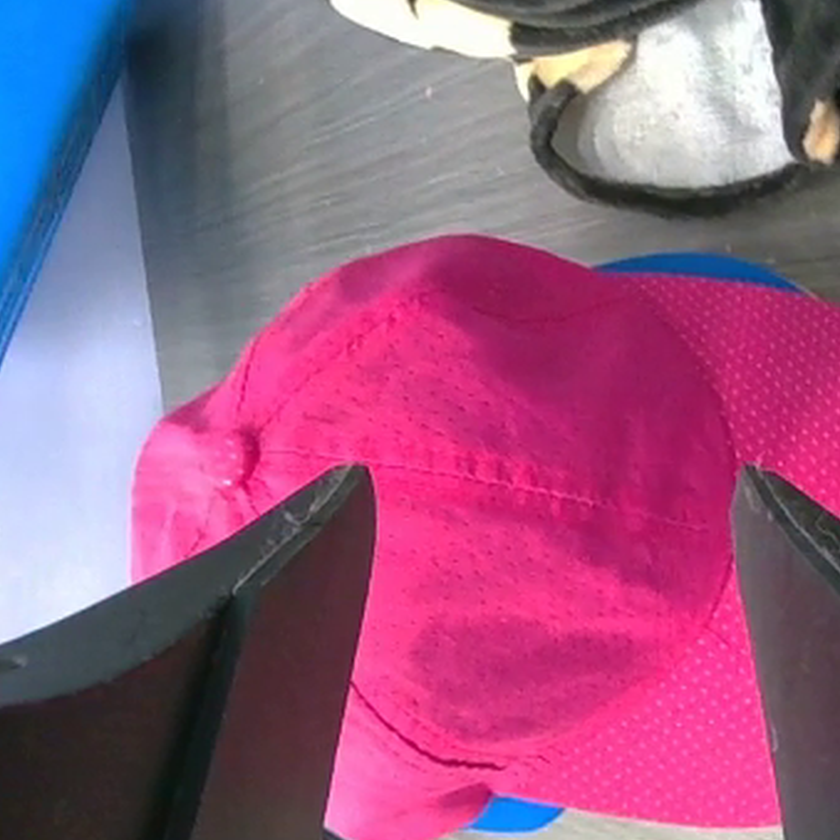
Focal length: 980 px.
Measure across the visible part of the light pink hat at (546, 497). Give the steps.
Actual size ≈ 17.1 cm
Endpoints: (529, 248), (569, 807)
Size in the image = √((569 - 529)² + (807 - 248)²) = 560 px
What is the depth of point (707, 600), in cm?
26.8
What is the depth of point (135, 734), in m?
0.07
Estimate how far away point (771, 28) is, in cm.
33.4
